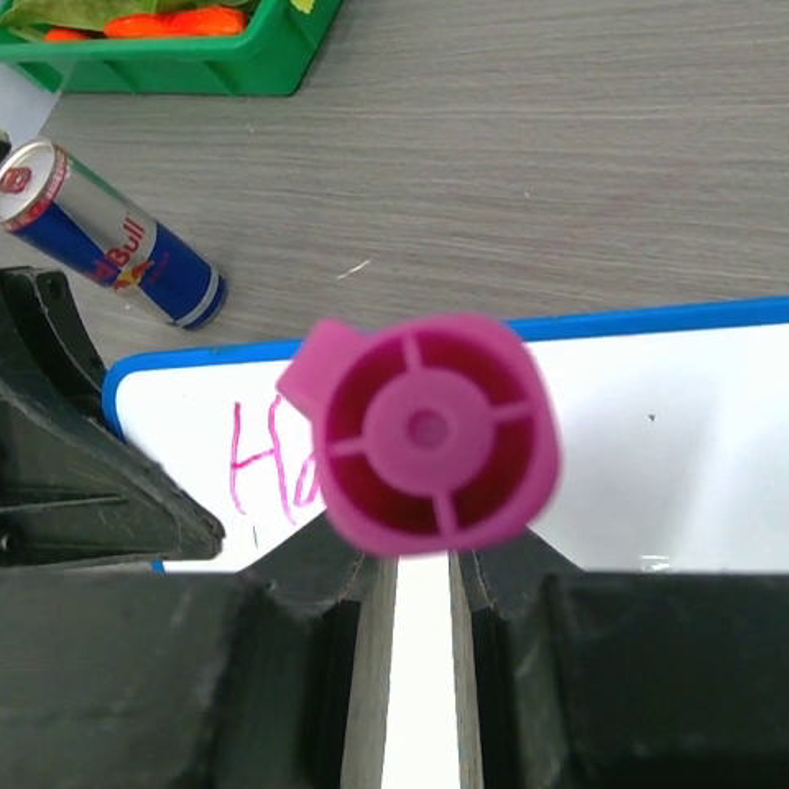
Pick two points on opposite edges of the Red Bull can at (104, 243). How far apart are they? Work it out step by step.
True span ≈ 4.7 cm
Opposite edges: (85, 274), (132, 203)
Span in the image = √((132 - 85)² + (274 - 203)²) = 85 px
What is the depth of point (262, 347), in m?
0.201
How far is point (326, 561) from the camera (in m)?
0.086
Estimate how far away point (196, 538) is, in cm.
22.2
